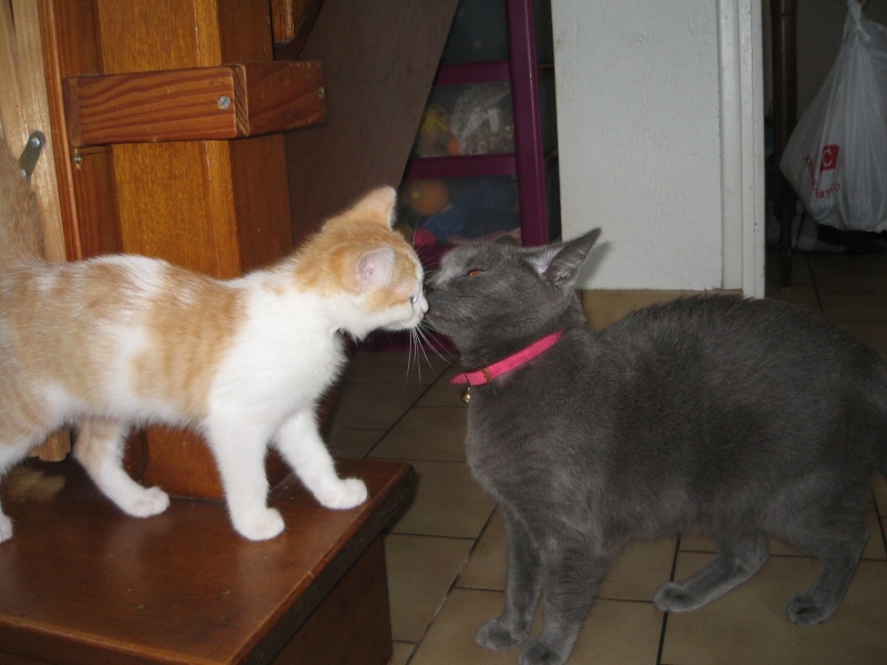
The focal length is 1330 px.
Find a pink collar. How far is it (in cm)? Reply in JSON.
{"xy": [508, 362], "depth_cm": 103.5}
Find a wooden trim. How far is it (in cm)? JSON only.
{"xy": [193, 102], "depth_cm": 91.4}
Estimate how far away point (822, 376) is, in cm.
102.8
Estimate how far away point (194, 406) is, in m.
0.938
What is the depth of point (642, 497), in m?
1.037
